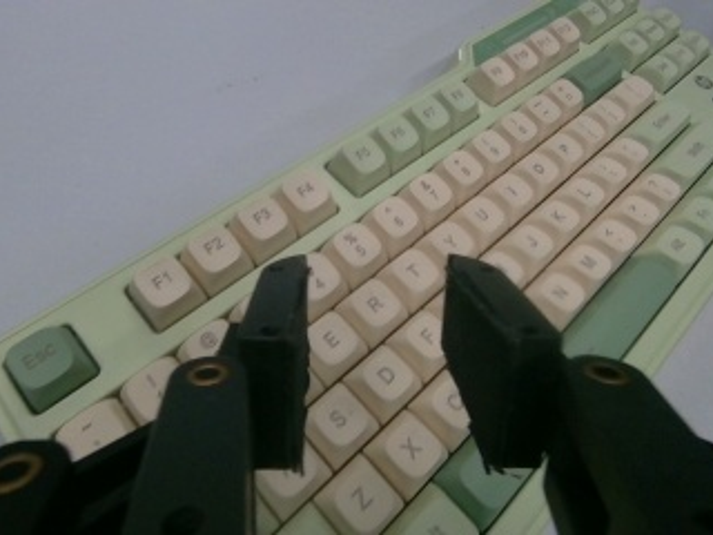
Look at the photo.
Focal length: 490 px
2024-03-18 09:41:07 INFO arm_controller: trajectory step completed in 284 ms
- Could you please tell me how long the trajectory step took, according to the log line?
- 284 ms
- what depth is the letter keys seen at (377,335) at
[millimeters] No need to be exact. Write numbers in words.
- One hundred fifty-one millimetres
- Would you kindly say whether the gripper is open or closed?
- Open
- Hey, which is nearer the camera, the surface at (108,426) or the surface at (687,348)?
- The surface at (108,426)
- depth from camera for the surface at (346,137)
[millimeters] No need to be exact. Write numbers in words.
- One hundred ninety-four millimetres
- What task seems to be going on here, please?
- Possibly pressing keyboard keys
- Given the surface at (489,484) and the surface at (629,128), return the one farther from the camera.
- The surface at (629,128)
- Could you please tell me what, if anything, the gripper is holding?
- Nothing is held
